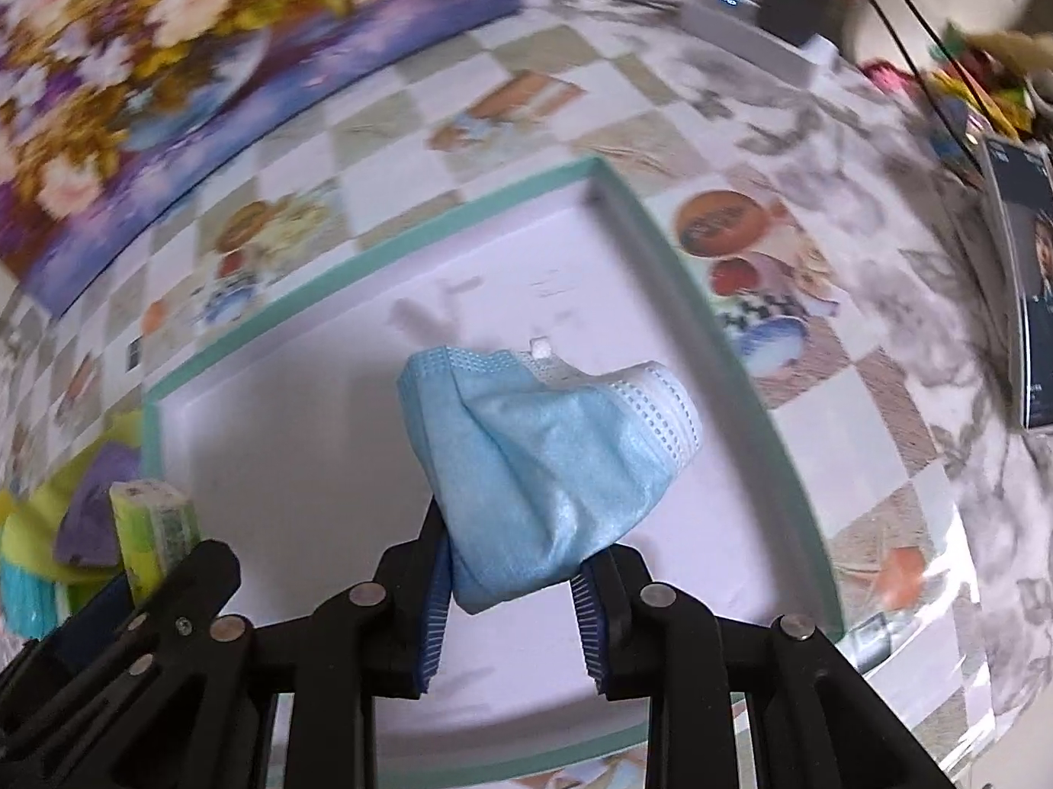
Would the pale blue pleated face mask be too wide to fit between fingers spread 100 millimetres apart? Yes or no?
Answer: no
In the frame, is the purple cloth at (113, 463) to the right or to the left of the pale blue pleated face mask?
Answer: left
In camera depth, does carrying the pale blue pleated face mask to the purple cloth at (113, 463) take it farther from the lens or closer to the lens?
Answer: farther
